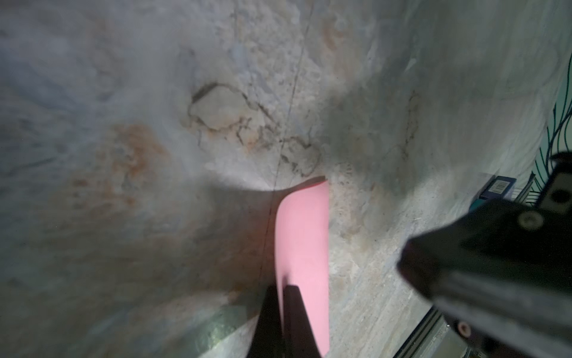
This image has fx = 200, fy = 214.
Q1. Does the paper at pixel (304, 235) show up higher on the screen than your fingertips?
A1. yes

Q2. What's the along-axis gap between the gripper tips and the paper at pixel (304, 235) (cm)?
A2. 1.4 centimeters

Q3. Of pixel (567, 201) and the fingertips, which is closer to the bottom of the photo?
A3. the fingertips

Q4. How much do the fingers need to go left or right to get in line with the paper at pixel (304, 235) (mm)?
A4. right 11 millimeters

